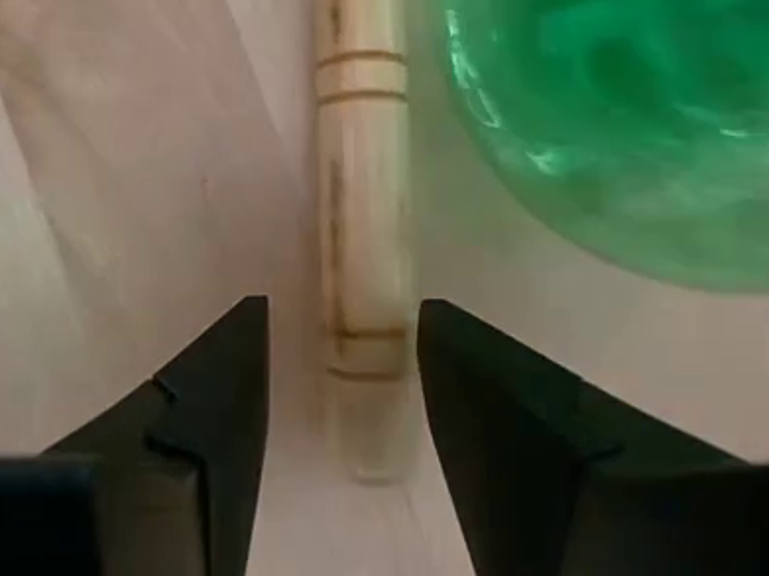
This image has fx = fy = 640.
the wooden tool handle at (366,223) ahead of fingertips along the gripper's pointing direction - 11 millimetres
end effector approach offset of the green spray bottle at (650,46) - 33 millimetres
shift to point the fingers at the green spray bottle at (650,46) - right 59 millimetres and up 44 millimetres
wrist-cam vertical offset from the tool axis to the wooden tool handle at (366,223) - up 15 millimetres
